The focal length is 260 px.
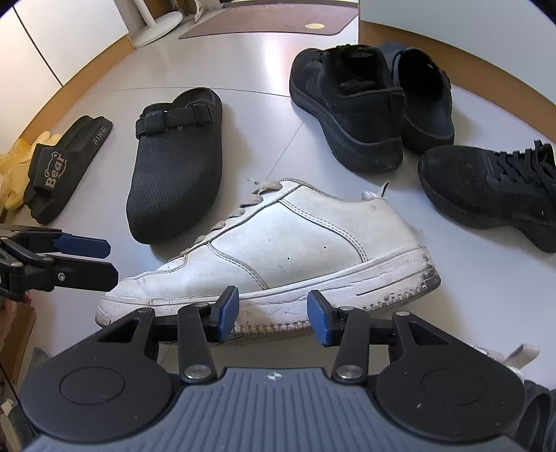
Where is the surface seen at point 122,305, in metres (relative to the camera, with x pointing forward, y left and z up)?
(0.139, 0.099, -0.045)

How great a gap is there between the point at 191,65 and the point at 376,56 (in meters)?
0.486

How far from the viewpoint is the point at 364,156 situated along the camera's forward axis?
0.902ft

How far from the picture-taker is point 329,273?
0.489 feet

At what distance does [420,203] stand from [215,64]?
53.9cm

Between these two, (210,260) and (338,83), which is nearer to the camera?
(210,260)

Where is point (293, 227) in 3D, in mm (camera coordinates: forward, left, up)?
(160, -10, 5)

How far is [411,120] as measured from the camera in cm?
28.7

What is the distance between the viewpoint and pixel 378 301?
5.41 inches

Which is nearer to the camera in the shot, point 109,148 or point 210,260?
point 210,260

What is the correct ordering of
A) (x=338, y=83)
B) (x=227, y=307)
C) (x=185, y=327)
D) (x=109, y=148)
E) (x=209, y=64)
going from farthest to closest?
(x=209, y=64)
(x=109, y=148)
(x=338, y=83)
(x=227, y=307)
(x=185, y=327)

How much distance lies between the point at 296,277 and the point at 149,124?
263mm

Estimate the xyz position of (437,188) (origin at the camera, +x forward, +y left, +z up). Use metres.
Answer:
(0.248, -0.182, 0.054)

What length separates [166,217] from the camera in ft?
0.819

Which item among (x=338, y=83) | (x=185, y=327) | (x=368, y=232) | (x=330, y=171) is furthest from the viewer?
(x=330, y=171)

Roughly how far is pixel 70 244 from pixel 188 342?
0.192 metres

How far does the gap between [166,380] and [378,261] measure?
0.129m

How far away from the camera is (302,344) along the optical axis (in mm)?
231

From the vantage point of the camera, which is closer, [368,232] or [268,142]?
[368,232]

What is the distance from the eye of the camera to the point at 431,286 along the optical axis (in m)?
0.138

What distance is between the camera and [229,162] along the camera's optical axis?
1.131 ft

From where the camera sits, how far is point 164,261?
292mm

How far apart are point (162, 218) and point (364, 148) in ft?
0.764
